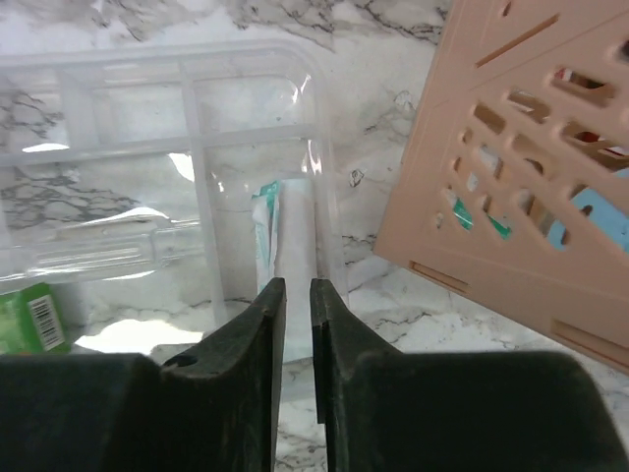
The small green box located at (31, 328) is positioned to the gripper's left.
